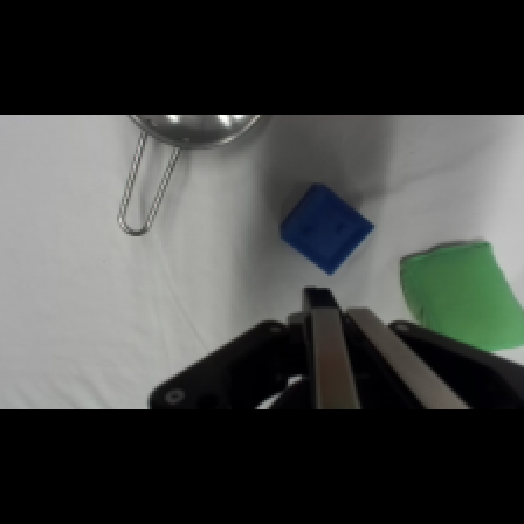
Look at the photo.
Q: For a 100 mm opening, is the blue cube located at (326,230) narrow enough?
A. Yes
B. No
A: A
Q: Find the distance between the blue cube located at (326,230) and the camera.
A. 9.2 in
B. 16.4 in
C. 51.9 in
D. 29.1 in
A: A
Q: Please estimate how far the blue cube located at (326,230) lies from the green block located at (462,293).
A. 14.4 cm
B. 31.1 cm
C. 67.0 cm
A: A
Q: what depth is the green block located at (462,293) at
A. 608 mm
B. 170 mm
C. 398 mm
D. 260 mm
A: D
